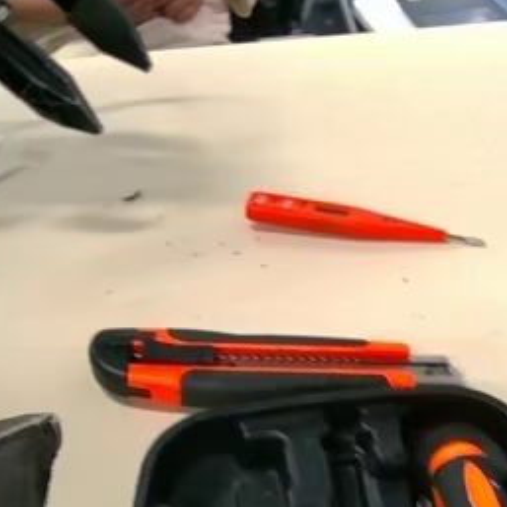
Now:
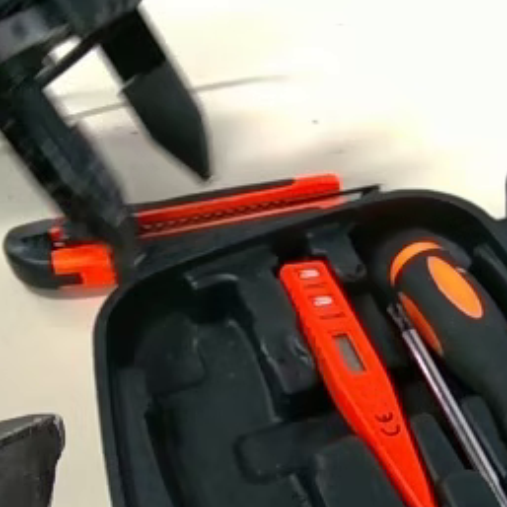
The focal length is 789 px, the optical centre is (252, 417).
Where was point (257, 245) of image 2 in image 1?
[312, 410]
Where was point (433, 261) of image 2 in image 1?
[470, 468]
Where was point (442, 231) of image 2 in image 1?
[490, 435]
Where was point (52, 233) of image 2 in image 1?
[134, 345]
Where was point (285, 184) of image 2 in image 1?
[358, 344]
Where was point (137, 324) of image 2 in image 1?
[183, 463]
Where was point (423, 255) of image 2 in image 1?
[463, 459]
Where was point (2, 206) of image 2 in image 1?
[100, 299]
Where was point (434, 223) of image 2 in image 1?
[485, 425]
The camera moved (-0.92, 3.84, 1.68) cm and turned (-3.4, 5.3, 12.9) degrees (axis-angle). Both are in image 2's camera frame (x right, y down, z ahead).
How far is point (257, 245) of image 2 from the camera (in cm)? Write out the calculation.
Match in image 1: (312, 410)
Lens distortion: small
Without the rotation = (312, 410) rotated by (3.4, -5.3, -12.9) degrees = (231, 358)
Parallax in y = 358 - 245 = 113 px
Pixels from centre = 358 - 417 = -59 px
Depth = (focal length × move down - pixels from centre × move ahead) / parallax = (789 × 3.84 - (-59) × 1.68) / 113 = (3029.76 - (-99.12)) / 113 = 3128.88 / 113 = 27.7 cm
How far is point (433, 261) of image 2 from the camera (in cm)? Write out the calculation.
Match in image 1: (470, 468)
Lens distortion: small
Without the rotation = (470, 468) rotated by (3.4, -5.3, -12.9) degrees = (394, 380)
Parallax in y = 380 - 261 = 119 px
Pixels from centre = 380 - 417 = -37 px
Depth = (focal length × move down - pixels from centre × move ahead) / parallax = (789 × 3.84 - (-37) × 1.68) / 119 = (3029.76 - (-62.16)) / 119 = 3091.92 / 119 = 26.0 cm
